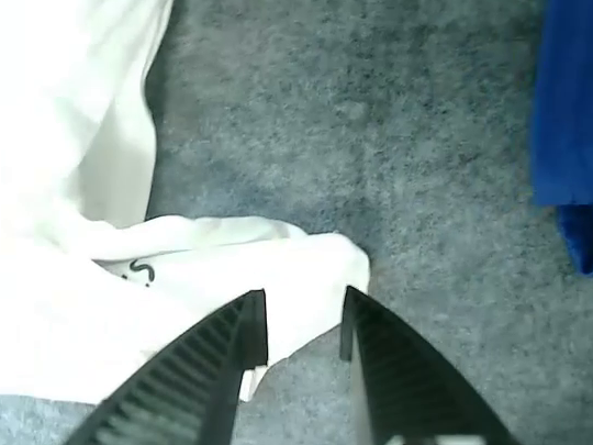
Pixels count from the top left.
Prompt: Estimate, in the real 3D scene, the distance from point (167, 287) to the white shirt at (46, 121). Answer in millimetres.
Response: Around 75 millimetres.

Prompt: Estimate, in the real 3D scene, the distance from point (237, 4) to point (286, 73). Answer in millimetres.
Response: Around 30 millimetres.

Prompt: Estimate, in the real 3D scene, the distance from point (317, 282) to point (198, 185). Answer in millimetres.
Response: Around 65 millimetres.

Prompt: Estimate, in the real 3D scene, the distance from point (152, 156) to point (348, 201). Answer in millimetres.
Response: Around 82 millimetres.

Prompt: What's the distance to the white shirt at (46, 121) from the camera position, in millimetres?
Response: Around 166 millimetres.

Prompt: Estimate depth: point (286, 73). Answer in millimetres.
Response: Around 191 millimetres.

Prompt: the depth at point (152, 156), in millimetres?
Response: Around 202 millimetres.

